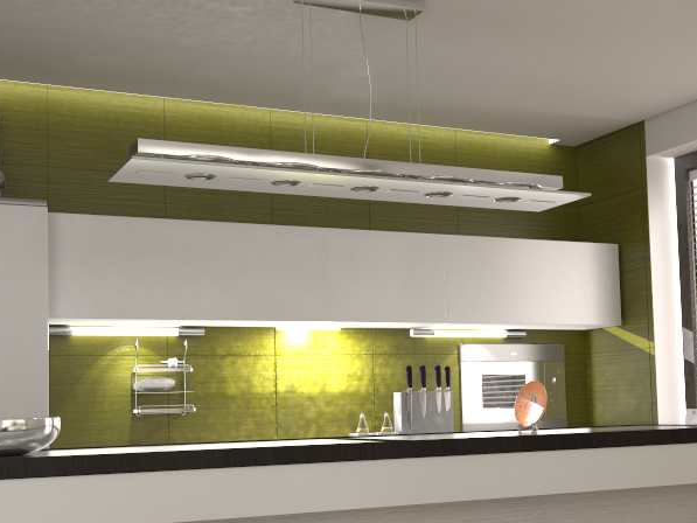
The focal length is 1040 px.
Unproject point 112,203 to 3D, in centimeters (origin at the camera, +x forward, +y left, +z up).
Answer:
(470, 106, 26)

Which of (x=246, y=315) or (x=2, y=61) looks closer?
(x=2, y=61)

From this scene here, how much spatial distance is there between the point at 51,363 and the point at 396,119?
80.6 inches

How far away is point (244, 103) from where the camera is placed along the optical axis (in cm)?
490

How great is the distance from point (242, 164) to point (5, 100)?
1.69 metres

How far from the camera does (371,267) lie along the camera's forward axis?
4.83 m

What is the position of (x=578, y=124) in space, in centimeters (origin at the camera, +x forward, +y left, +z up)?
(539, -119, 71)

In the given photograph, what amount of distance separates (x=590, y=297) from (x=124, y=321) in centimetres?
239

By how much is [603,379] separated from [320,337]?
1621 mm

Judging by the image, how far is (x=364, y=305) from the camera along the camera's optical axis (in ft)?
15.7

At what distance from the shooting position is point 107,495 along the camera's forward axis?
8.98 ft

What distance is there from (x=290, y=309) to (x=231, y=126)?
0.97 metres

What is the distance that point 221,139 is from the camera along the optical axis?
4966 millimetres

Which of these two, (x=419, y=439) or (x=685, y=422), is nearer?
(x=419, y=439)

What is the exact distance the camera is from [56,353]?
450 cm

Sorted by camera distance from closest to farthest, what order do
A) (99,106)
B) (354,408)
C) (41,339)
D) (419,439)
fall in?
(419,439) → (41,339) → (99,106) → (354,408)

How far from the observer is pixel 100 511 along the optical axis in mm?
2725

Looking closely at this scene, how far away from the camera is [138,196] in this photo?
4.76 m

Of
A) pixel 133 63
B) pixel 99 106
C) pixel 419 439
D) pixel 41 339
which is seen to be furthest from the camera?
pixel 99 106

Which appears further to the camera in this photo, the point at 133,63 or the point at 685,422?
the point at 685,422

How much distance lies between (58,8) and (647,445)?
8.39 feet

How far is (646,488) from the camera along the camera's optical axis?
12.3 ft

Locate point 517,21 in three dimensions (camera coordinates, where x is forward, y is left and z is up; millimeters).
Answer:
(3948, -636, 897)
